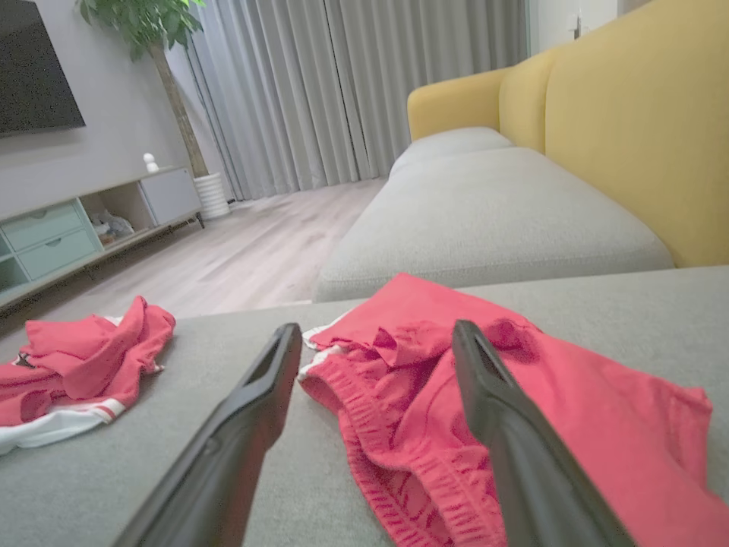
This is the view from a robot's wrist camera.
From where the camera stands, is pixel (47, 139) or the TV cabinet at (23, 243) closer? The TV cabinet at (23, 243).
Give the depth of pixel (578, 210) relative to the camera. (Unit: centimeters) ~61.6 cm.
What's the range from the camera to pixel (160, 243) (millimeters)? ~2844 mm.
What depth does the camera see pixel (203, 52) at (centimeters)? ~354.0 cm.
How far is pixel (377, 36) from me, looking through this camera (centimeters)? ~323.0 cm.
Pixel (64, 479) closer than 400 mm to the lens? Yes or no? Yes.
